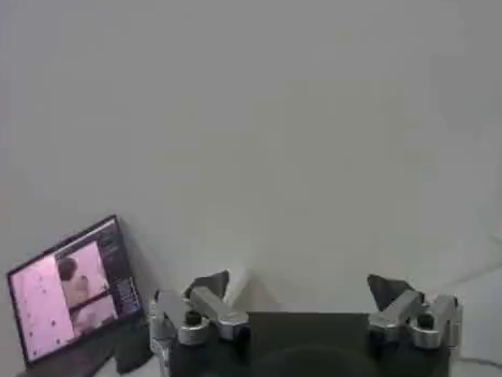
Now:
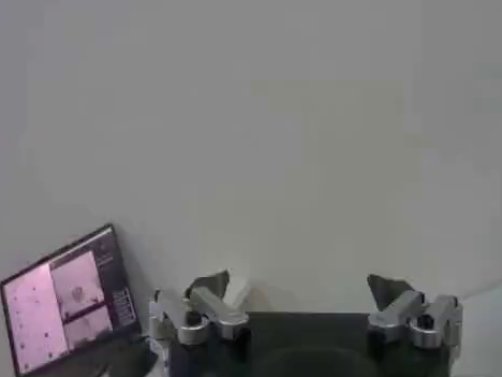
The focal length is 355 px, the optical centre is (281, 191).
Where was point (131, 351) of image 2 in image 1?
[136, 337]
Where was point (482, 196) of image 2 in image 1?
[473, 186]
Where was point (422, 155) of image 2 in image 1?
[415, 146]
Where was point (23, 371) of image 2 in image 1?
[31, 357]
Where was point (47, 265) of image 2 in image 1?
[52, 256]
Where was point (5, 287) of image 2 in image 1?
[13, 277]
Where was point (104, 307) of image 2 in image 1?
[109, 296]
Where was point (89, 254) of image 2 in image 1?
[93, 244]
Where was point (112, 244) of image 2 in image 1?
[115, 235]
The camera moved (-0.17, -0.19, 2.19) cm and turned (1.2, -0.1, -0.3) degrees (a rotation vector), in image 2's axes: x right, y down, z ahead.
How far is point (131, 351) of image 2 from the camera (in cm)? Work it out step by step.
Match in image 1: (136, 337)
Lens distortion: small
With the camera's turn undone = (136, 337) rotated by (-1.2, 0.1, 0.3) degrees = (135, 345)
Disparity in y = 345 − 351 = -6 px, too small to triangulate
Estimated depth ≈ 53.3 cm
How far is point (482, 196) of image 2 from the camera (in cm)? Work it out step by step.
Match in image 1: (473, 186)
Lens distortion: small
With the camera's turn undone = (473, 186) rotated by (-1.2, 0.1, 0.3) degrees = (474, 194)
Disparity in x = 474 − 482 = -8 px, too small to triangulate
Estimated depth ≈ 64.2 cm
